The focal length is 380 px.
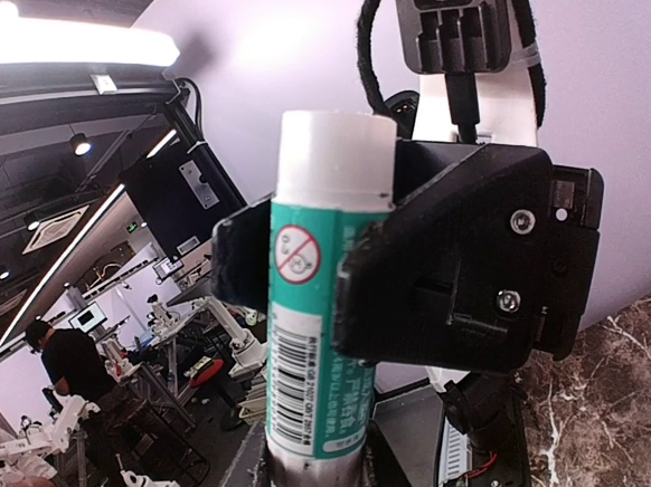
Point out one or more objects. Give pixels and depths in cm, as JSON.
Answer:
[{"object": "green-labelled glue stick", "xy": [321, 341], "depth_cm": 6.6}]

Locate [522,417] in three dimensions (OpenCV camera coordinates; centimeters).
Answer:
(29.1, 25.4, 47.3)

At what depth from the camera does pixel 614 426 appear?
348 mm

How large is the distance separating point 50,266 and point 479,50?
5383mm

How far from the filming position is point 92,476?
2256 mm

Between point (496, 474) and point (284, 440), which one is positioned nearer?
point (284, 440)

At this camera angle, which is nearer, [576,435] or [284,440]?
[284,440]

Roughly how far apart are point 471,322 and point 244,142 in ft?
1.990

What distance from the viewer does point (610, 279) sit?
536mm

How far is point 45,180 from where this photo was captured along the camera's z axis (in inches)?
149.63

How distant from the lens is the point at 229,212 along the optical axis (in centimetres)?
66.8

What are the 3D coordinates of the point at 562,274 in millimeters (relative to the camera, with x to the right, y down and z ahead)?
(76, 10, 107)

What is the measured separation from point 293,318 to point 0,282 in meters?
5.617

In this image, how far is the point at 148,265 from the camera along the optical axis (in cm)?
385.1

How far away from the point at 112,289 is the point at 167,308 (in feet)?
1.982

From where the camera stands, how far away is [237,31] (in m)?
0.573

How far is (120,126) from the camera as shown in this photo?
11.330ft

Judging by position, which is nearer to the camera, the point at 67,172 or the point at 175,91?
the point at 175,91
